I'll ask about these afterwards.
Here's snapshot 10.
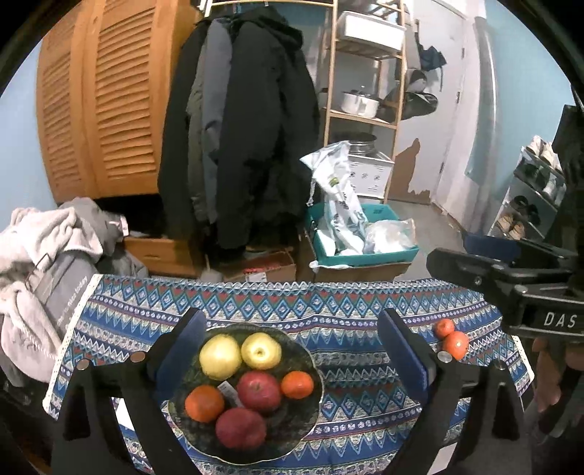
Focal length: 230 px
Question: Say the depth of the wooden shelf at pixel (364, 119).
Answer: 704 mm.

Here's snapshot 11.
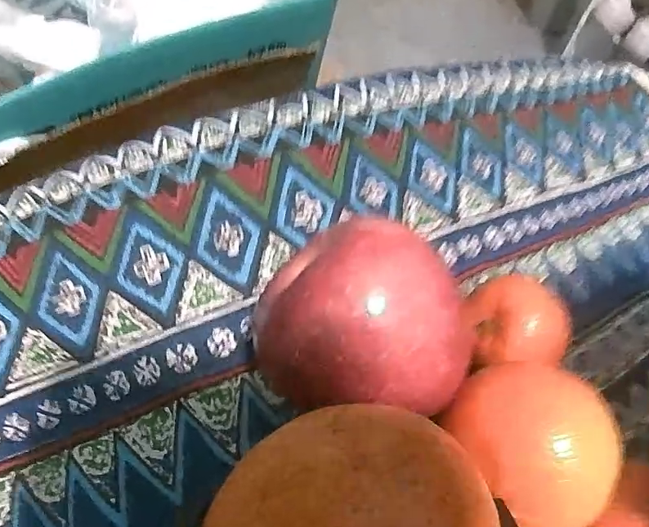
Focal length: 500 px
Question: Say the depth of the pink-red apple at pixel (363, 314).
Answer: 134 mm.

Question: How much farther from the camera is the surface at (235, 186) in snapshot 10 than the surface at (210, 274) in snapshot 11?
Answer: 342 mm.

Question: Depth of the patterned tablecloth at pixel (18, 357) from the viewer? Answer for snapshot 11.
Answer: 167 mm.

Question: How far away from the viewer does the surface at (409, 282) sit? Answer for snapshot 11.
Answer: 140 mm.

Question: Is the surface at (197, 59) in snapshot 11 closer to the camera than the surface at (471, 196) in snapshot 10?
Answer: Yes.

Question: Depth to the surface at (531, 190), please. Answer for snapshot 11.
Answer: 268 mm.

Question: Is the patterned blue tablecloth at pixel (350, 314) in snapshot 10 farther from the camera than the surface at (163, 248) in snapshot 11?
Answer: Yes.

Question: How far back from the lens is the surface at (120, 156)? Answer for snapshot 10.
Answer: 556 mm.

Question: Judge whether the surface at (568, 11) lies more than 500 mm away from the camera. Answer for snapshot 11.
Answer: Yes.

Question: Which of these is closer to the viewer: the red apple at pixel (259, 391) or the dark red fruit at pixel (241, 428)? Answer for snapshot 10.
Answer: The dark red fruit.

